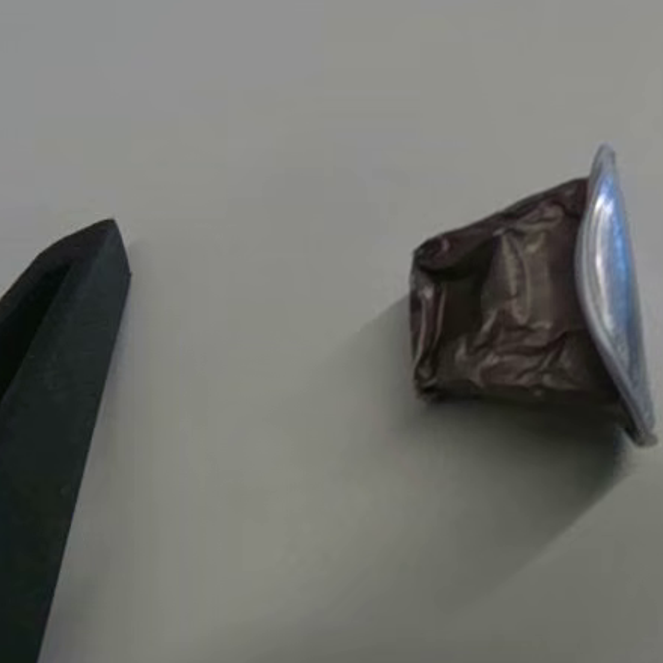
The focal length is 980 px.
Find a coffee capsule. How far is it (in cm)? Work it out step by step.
Location: (526, 312)
Edge pixels: (410, 322), (638, 295)
Apparent size = sqrt((638 - 410)^2 + (322 - 295)^2) = 230 px
Actual size ≈ 2.7 cm
Depth = focal length * actual size / apparent size = 980 * 2.7 / 230 = 11.5 cm
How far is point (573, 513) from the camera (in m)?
0.12
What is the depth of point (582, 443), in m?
0.12
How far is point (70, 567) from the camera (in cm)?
11.5
